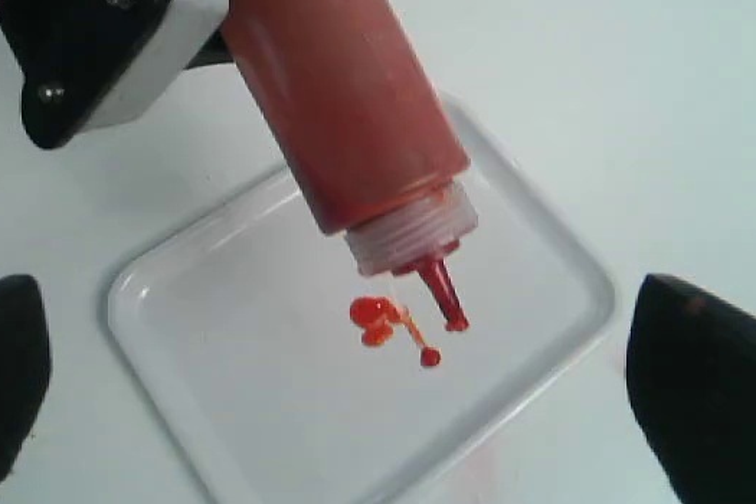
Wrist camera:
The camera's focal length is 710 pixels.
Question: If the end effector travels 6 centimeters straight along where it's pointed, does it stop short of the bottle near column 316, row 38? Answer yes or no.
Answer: Yes.

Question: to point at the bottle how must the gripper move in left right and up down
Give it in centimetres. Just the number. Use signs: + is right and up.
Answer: (-0.3, 3.2)

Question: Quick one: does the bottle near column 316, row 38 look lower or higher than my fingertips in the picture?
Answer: Higher.

